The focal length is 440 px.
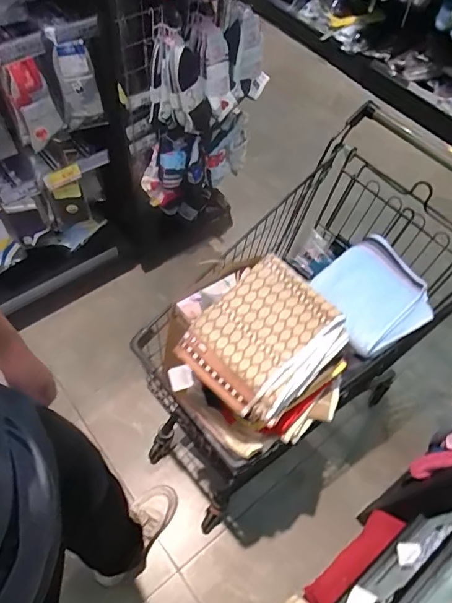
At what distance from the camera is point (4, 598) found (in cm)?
39.7

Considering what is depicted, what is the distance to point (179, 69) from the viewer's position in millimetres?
1079

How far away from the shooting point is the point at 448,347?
5.240ft

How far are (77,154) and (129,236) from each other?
371 mm

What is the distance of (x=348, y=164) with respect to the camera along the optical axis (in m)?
1.003

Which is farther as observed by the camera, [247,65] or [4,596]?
[247,65]

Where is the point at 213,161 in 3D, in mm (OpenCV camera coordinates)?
(-37, -430, 1366)

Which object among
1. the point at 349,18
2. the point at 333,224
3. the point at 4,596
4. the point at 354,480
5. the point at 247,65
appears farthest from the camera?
the point at 349,18

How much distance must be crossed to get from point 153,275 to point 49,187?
1.919ft

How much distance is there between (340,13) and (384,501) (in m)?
2.391

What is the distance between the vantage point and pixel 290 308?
0.675m

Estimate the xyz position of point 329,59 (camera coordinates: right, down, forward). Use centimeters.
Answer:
(57.2, -134.1, 245.9)

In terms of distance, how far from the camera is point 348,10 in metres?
2.332

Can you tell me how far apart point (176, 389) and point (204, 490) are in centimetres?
64.8

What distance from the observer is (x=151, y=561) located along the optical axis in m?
1.235

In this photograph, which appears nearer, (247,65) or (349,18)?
(247,65)

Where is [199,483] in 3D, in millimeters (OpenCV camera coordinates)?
(-79, 549, 1334)

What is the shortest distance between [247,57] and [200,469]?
1.194 meters

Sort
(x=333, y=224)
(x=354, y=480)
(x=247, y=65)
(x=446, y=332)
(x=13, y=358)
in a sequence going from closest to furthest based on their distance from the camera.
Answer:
(x=13, y=358) < (x=333, y=224) < (x=247, y=65) < (x=354, y=480) < (x=446, y=332)

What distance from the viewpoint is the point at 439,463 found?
0.994 metres

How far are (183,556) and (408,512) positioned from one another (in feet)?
2.029

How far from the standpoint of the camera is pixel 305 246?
1118 mm

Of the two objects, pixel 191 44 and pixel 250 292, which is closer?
pixel 250 292
